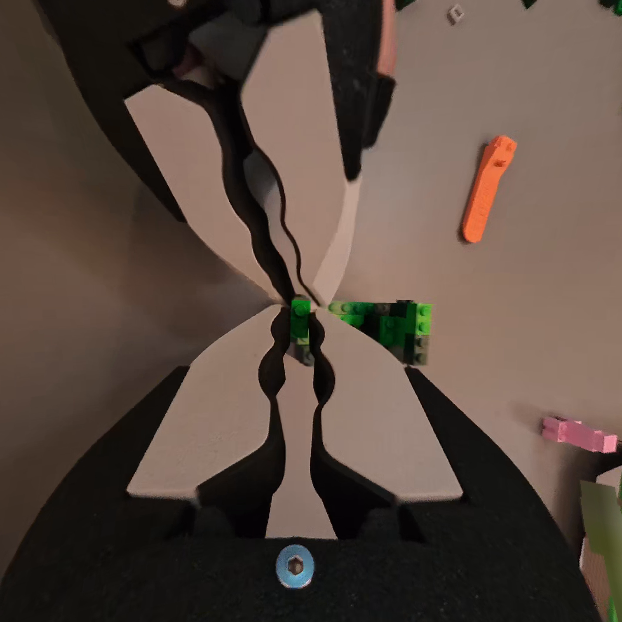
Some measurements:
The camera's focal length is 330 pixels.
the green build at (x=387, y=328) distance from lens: 7.3 inches
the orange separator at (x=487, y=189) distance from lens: 9.6 inches
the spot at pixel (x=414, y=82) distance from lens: 9.1 inches
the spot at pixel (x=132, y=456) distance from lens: 2.6 inches
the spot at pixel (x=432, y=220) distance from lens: 9.4 inches
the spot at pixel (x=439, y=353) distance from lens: 9.6 inches
